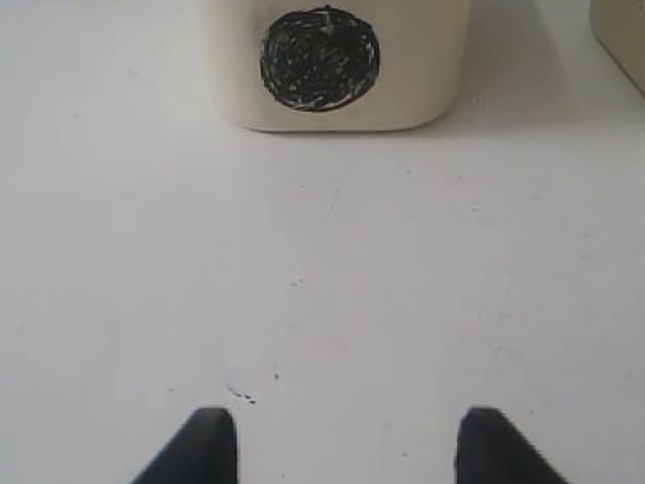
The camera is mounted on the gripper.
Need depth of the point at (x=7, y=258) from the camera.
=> 41.4cm
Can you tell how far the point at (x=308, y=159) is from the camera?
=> 48.2cm
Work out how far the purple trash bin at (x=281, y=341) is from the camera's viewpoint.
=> No purple trash bin in view, so I can't say.
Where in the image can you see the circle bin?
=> (x=324, y=5)
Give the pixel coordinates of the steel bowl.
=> This image doesn't seem to have a steel bowl in it.
